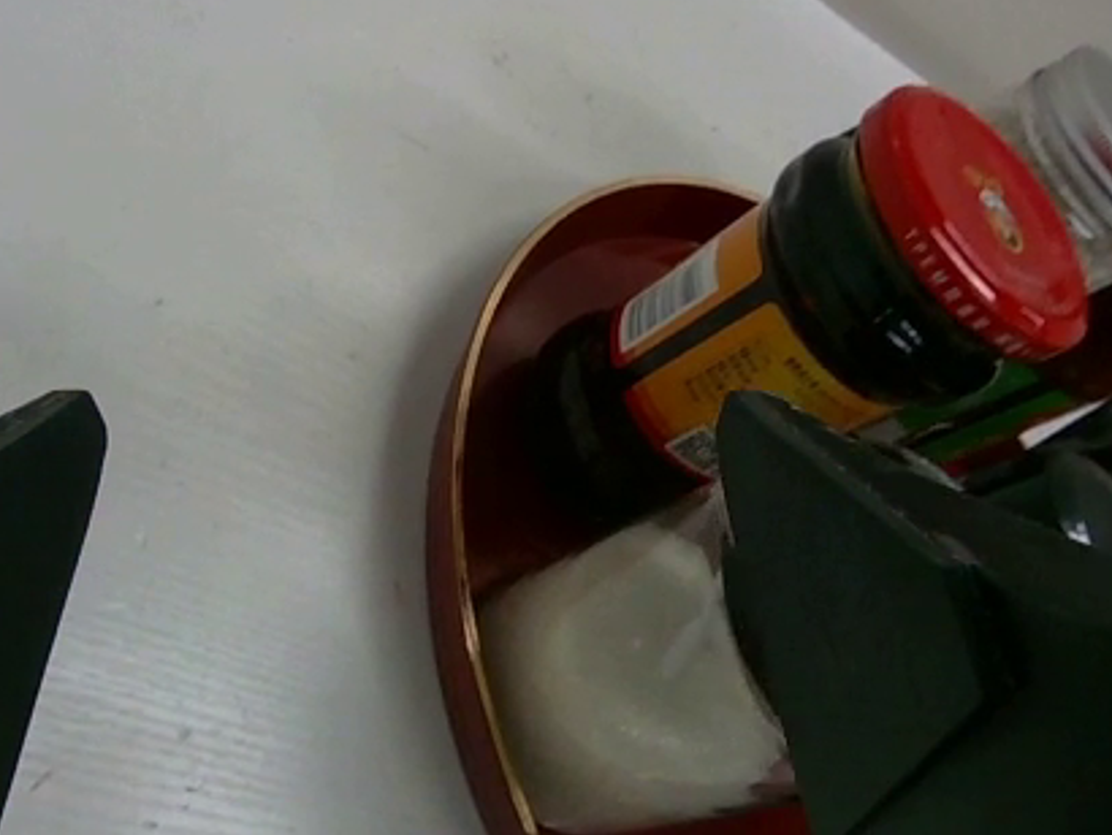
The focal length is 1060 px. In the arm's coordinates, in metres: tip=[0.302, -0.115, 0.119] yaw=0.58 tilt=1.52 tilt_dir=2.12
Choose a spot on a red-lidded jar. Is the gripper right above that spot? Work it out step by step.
Red-lidded jar: at (961, 215)
Spot straight below the gripper: (128, 627)
Gap right in the picture: about 0.109 m
Gap up in the picture: about 0.064 m
Picture right, in the arm's axes = (cos(yaw), sin(yaw)) = (cos(0.58), sin(0.58)) = (0.836, 0.548)
Picture up, in the arm's axes = (-sin(yaw), cos(yaw)) = (-0.548, 0.836)
Move = gap right * picture right + gap up * picture up = 0.109 * (0.836, 0.548) + 0.064 * (-0.548, 0.836) = (0.056, 0.113) m
New position = tip + move = (0.302, -0.115) + (0.056, 0.113) = (0.358, -0.002) m
Distance to move = sqrt(0.056^2 + 0.113^2) = 0.126 m
Lined up (within 0.02 m)? 0.126 >= 0.02, so no
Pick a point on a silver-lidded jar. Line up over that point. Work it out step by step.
Silver-lidded jar: at (1110, 147)
Spot straight below the gripper: (128, 627)
Gap right in the picture: about 0.166 m
Gap up in the picture: about 0.103 m
Picture right, in the arm's axes = (cos(yaw), sin(yaw)) = (cos(0.58), sin(0.58)) = (0.836, 0.548)
Picture up, in the arm's axes = (-sin(yaw), cos(yaw)) = (-0.548, 0.836)
Move = gap right * picture right + gap up * picture up = 0.166 * (0.836, 0.548) + 0.103 * (-0.548, 0.836) = (0.082, 0.177) m
New position = tip + move = (0.302, -0.115) + (0.082, 0.177) = (0.384, 0.062) m
Distance to move = sqrt(0.082^2 + 0.177^2) = 0.195 m
Already lined up (within 0.02 m)? 0.195 >= 0.02, so no
